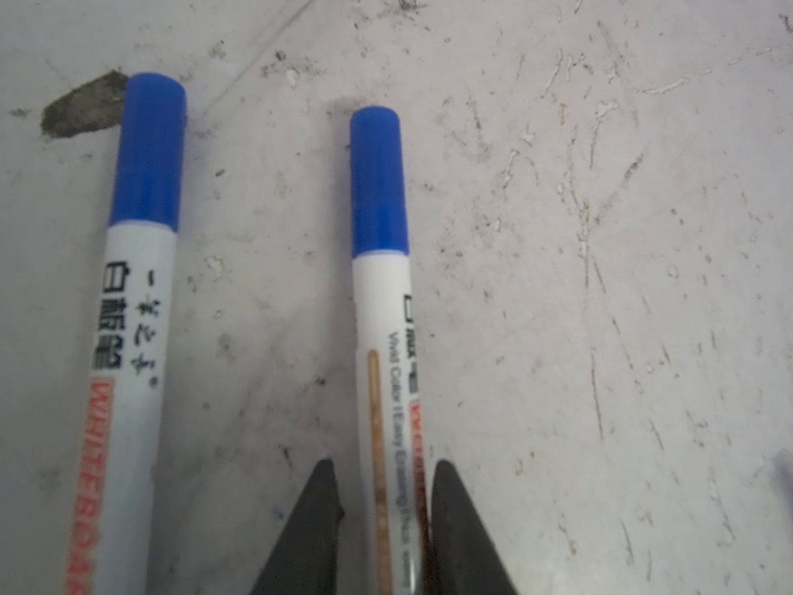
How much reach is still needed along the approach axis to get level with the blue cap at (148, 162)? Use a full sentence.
The along-axis distance from the fingertips to the blue cap at (148, 162) works out to 3.2 centimetres.
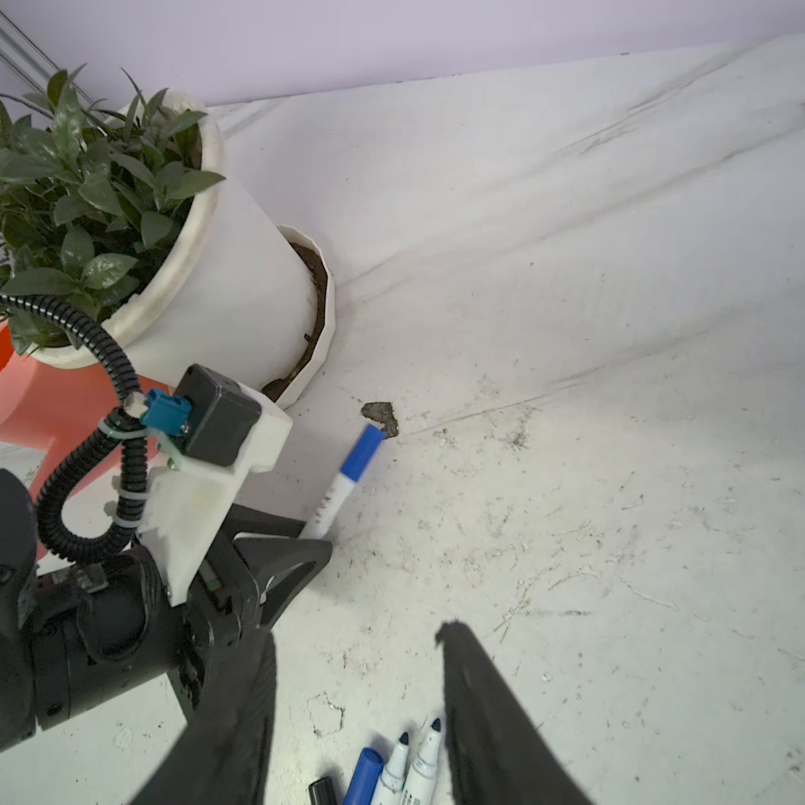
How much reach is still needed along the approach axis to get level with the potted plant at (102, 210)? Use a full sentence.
The along-axis distance from the fingertips to the potted plant at (102, 210) works out to 15.8 centimetres.
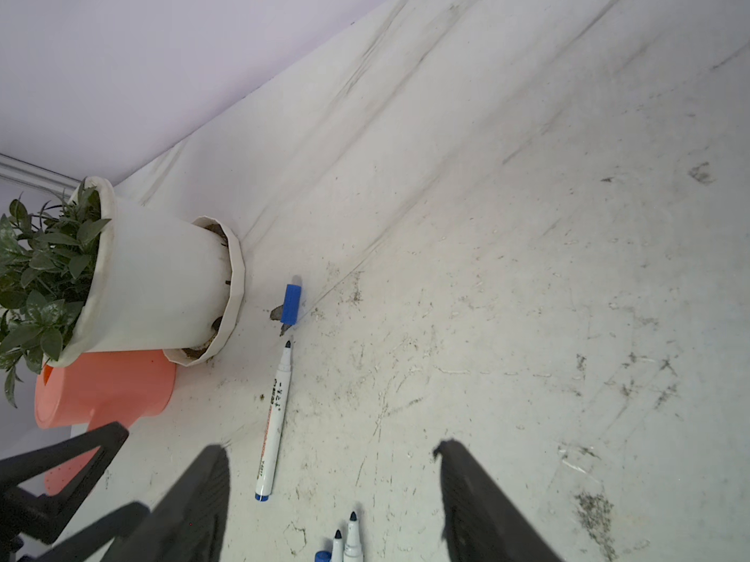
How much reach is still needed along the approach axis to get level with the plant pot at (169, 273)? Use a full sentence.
The along-axis distance from the fingertips to the plant pot at (169, 273) works out to 23.4 centimetres.
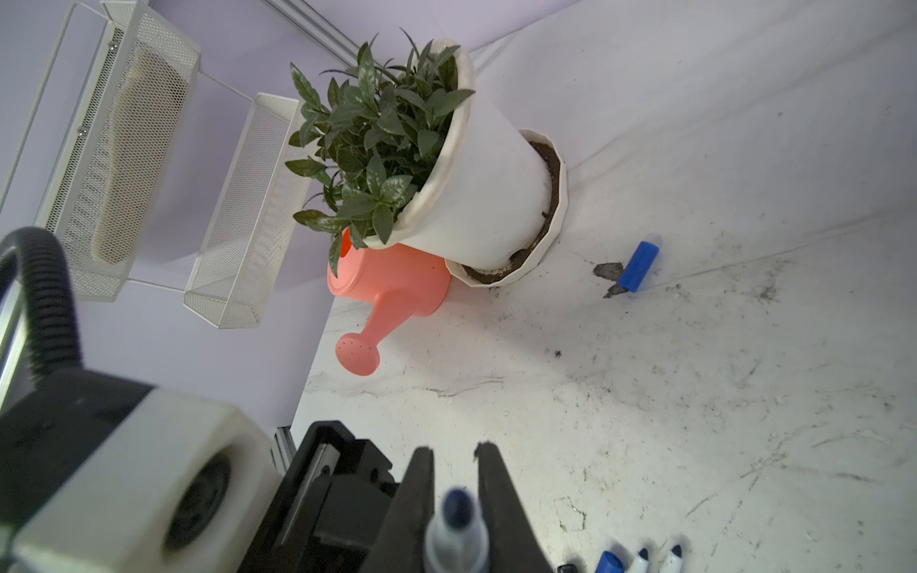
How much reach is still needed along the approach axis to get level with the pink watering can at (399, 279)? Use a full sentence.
The along-axis distance from the fingertips to the pink watering can at (399, 279) works out to 25.2 centimetres.
